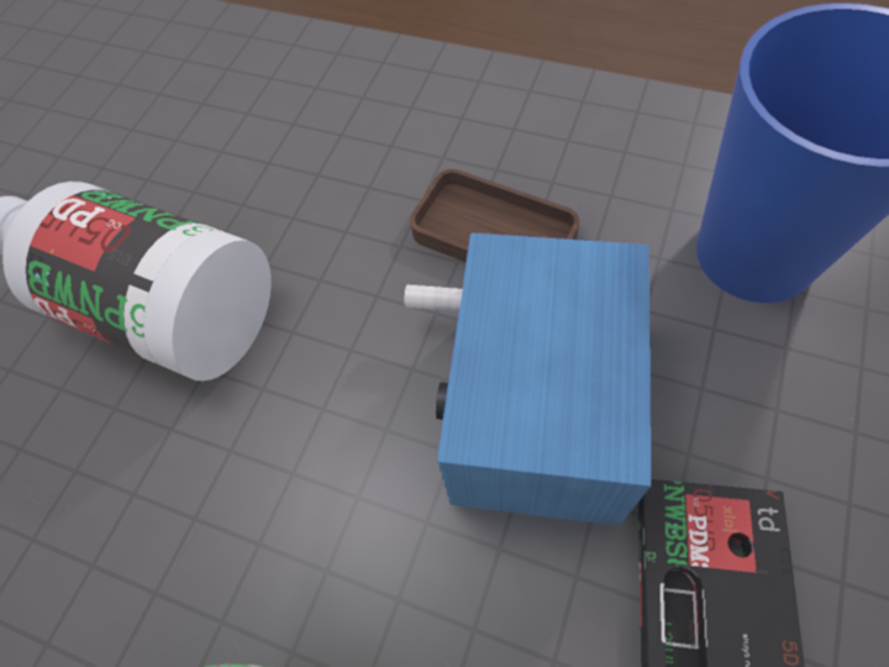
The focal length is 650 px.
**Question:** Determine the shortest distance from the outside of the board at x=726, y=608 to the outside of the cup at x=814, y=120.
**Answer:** approximately 95 mm

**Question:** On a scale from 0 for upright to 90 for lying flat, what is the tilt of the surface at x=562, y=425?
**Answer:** approximately 90 deg

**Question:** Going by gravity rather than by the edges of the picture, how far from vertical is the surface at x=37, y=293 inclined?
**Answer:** approximately 26 deg

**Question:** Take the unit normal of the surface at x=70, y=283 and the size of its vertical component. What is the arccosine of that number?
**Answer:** approximately 42 deg

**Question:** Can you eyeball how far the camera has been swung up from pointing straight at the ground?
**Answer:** approximately 28 deg

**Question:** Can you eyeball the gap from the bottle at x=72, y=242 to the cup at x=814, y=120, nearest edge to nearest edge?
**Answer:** approximately 208 mm

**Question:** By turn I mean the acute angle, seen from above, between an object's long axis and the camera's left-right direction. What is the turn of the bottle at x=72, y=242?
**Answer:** approximately 24 deg

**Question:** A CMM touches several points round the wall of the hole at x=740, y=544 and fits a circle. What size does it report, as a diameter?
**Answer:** approximately 10 mm

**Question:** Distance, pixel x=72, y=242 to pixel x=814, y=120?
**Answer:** approximately 333 mm

